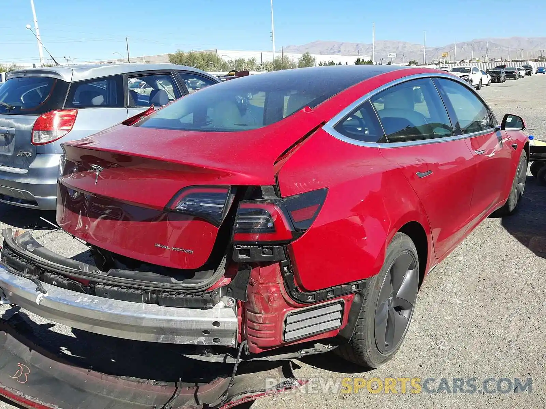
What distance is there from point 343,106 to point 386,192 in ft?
1.73

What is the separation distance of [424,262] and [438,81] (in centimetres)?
140

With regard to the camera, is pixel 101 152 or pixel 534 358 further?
pixel 534 358

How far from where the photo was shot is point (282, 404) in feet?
7.82

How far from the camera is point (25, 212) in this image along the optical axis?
19.1 ft

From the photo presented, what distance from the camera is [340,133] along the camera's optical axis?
2293mm

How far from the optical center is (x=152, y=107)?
11.3 ft

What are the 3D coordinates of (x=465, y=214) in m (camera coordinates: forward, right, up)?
(3.35, 1.45, -0.08)

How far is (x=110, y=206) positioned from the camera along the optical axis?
2.19 m

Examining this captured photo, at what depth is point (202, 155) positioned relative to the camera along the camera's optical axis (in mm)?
2039

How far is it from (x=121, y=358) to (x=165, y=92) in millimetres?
3100

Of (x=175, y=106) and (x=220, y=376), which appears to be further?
(x=175, y=106)

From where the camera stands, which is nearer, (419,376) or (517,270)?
(419,376)

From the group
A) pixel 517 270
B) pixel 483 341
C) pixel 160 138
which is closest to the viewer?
pixel 160 138

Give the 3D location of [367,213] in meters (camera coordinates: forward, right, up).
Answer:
(2.11, 0.45, -0.04)

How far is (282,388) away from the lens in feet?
6.40

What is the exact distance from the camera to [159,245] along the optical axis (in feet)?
6.66

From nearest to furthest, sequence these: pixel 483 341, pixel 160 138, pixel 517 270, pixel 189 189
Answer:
pixel 189 189 < pixel 160 138 < pixel 483 341 < pixel 517 270

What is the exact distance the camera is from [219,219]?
1.88 metres

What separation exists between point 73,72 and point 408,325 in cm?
442

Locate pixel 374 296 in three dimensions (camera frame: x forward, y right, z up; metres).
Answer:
(2.24, 0.51, -0.46)

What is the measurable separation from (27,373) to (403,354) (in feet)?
6.98

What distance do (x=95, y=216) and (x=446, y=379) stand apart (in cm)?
210
